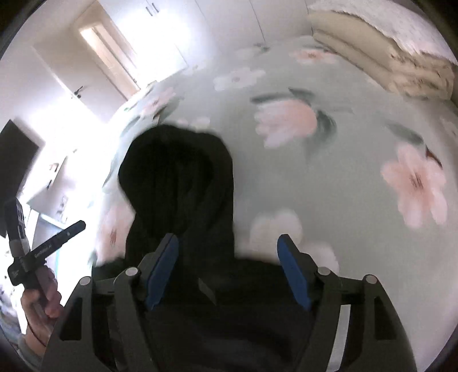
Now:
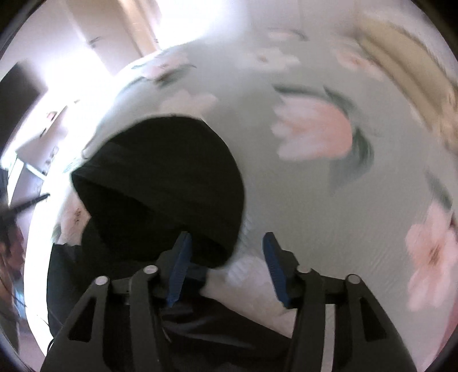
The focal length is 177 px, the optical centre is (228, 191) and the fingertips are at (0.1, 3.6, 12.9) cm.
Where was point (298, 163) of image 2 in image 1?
[279, 149]
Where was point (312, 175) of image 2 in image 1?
[291, 153]
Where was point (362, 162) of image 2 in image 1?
[327, 134]
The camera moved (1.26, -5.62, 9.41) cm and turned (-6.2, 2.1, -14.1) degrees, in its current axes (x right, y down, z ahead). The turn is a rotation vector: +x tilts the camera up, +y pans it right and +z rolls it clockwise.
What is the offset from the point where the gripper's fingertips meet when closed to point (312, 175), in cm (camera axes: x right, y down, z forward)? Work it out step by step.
Match in image 1: (291, 153)
Lens distortion: small
Without the rotation = (291, 153) rotated by (6.2, -2.1, 14.1) degrees = (295, 149)
Parallax in y = 149 - 175 = -26 px
Pixels from centre = 149 - 191 = -42 px
Depth = (focal length · move down - pixels from centre · move ahead) / parallax = (177 · (-5.62) - (-42) · 9.41) / (-26) = (-994.74 - (-395.22)) / (-26) = -599.52 / (-26) = 23.1 cm
Right of the camera ≈ 12.0 cm
Down from the camera ≈ -2.2 cm
From the fingertips = (right, down, depth) - fingertips = (12.0, -2.2, 23.1) - (0.1, 3.6, 12.9) = (11.9, -5.8, 10.2) cm
Between the fingers? no
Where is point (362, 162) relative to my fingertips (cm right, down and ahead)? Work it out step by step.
Match in image 1: (327, 134)
Lens distortion: too large to triangulate
Depth ≈ 22.0 cm
Right of the camera ≈ 21.4 cm
Down from the camera ≈ -4.6 cm
From the fingertips = (right, down, depth) - fingertips = (21.4, -4.6, 22.0) - (0.1, 3.6, 12.9) = (21.3, -8.2, 9.1) cm
Between the fingers? no
